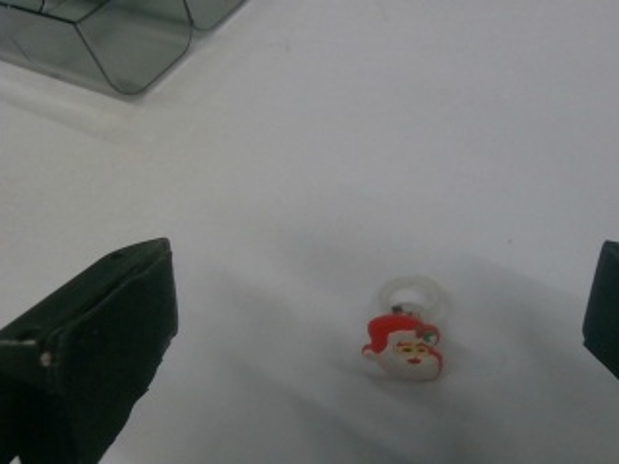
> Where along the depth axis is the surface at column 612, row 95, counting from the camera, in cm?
Its depth is about 18.4 centimetres.
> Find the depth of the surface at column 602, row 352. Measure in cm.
That's 8.1 centimetres.
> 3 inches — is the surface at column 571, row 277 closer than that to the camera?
No
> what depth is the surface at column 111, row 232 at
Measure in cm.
About 17.4 centimetres.
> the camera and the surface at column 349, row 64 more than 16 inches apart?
No
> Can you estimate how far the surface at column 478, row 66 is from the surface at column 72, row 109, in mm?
It's about 207 millimetres.
